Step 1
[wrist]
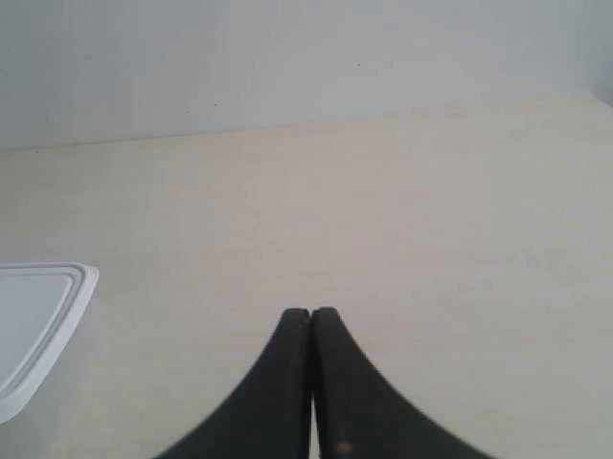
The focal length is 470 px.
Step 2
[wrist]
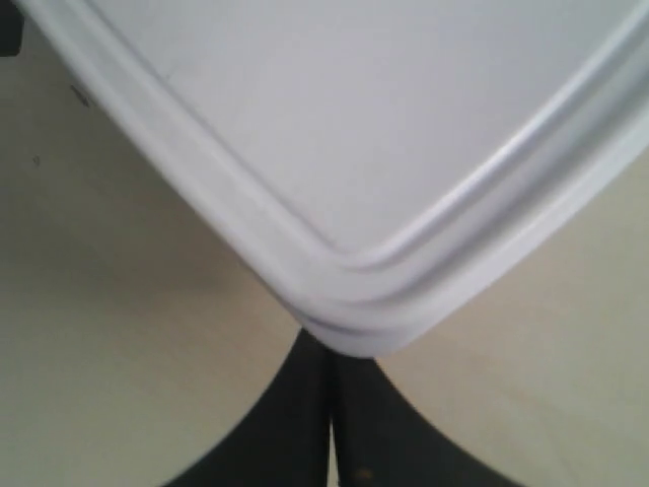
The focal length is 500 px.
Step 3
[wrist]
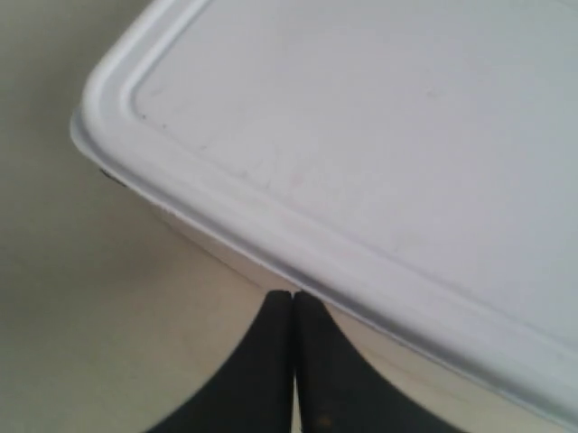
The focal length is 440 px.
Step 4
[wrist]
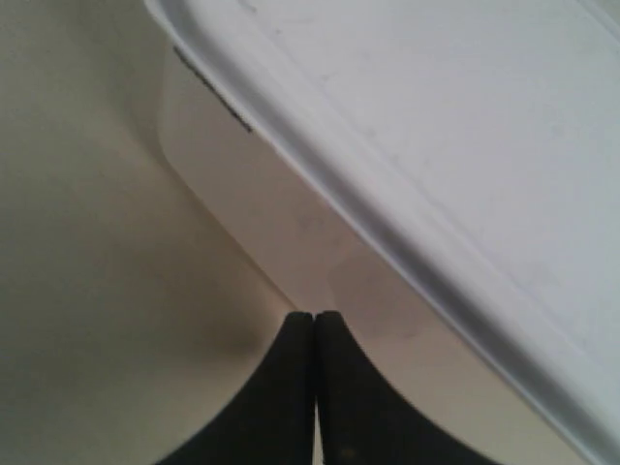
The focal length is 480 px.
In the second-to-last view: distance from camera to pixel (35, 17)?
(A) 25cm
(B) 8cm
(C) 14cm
A
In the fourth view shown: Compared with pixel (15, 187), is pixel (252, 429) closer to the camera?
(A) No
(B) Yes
B
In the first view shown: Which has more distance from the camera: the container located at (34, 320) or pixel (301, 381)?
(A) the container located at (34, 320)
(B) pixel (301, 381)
A
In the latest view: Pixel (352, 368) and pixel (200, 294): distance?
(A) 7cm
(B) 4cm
A
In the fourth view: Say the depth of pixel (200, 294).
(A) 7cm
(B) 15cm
B
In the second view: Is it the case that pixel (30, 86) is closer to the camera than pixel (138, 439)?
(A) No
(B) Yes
A
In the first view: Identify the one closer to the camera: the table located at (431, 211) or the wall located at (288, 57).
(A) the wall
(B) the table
B
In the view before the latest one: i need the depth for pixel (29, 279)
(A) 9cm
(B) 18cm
B
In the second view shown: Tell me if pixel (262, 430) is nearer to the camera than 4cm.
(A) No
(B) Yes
A
